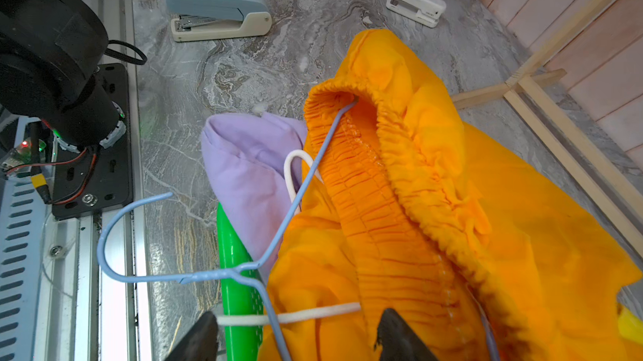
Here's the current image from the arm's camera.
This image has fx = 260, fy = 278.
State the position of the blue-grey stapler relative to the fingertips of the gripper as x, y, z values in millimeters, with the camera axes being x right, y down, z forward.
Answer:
(-121, -278, 282)
